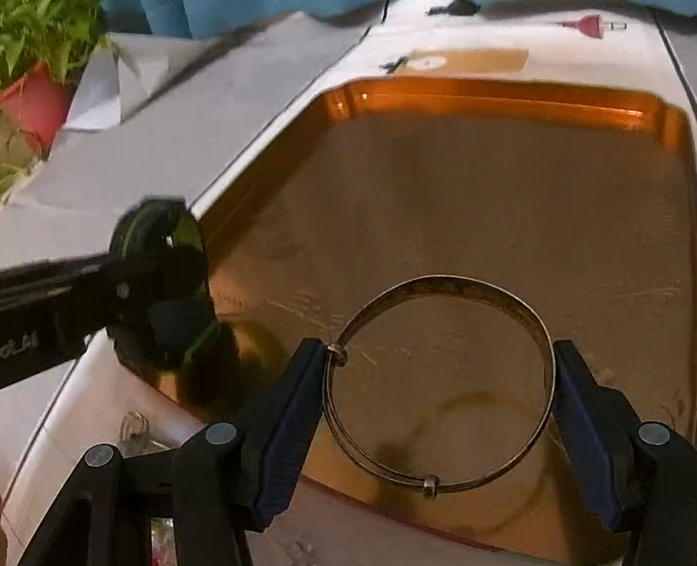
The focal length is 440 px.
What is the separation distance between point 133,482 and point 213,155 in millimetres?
315

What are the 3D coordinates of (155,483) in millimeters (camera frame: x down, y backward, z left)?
(39, -74, 39)

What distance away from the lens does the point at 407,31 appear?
41.8 cm

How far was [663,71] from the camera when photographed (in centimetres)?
23.7

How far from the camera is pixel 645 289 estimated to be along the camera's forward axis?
0.473ft

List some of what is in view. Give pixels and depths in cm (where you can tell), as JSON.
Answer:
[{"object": "potted plant", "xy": [33, 98]}, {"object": "thin metal bangle", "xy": [470, 284]}, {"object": "watch", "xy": [156, 226], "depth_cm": 17.5}, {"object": "brown tag", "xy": [484, 60], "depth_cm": 31.8}, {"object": "red clip", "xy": [590, 25], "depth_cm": 32.1}]

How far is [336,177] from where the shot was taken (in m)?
0.26

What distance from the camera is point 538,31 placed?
0.34 meters

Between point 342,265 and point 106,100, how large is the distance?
576 mm

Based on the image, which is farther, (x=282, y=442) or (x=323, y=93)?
(x=323, y=93)

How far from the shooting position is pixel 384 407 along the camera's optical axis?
0.15 meters

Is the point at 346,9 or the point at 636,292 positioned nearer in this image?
the point at 636,292

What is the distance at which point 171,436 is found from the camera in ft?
0.57

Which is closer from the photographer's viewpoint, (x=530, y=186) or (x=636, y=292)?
(x=636, y=292)

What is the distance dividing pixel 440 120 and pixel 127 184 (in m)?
0.29

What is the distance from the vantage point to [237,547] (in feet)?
0.19

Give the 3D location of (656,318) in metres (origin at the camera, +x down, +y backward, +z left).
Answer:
(0.017, -0.135, -0.113)

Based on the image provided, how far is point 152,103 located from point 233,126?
0.27m
